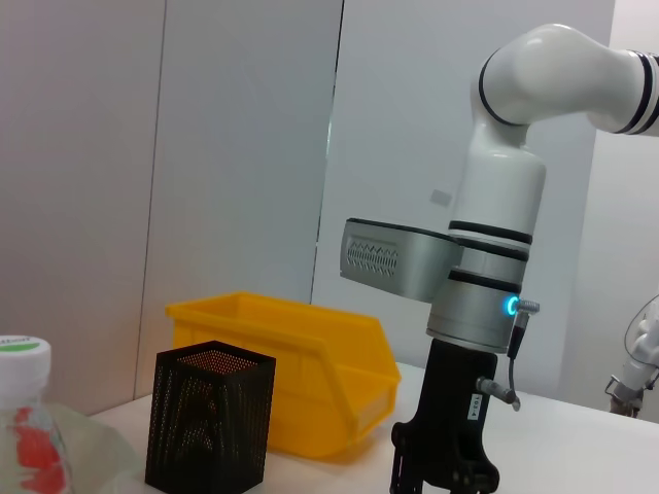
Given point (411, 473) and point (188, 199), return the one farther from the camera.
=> point (188, 199)
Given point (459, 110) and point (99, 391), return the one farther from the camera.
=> point (459, 110)
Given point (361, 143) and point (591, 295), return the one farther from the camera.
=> point (591, 295)
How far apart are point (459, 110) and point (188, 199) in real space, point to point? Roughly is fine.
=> 45 cm
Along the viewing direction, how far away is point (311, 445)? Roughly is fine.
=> 59 cm
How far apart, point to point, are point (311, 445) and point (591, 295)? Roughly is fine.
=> 216 cm
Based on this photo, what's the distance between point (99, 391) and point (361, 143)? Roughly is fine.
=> 57 cm
